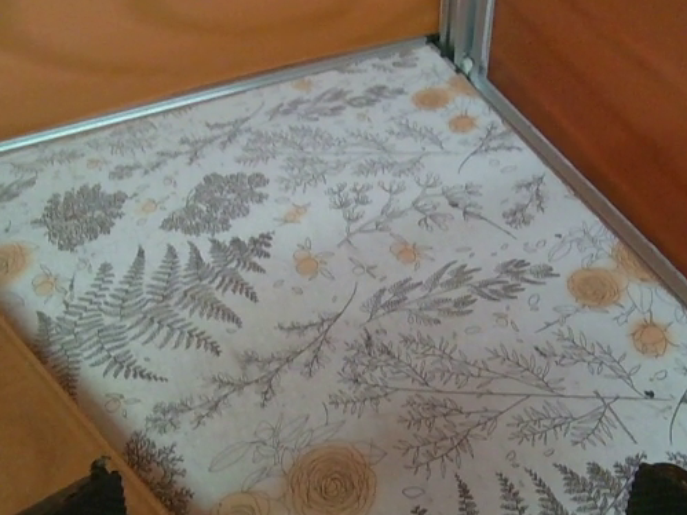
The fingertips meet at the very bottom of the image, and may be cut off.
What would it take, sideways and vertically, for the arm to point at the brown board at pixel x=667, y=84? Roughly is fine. 17 cm to the right / 5 cm up
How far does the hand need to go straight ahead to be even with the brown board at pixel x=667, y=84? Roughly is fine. approximately 26 cm
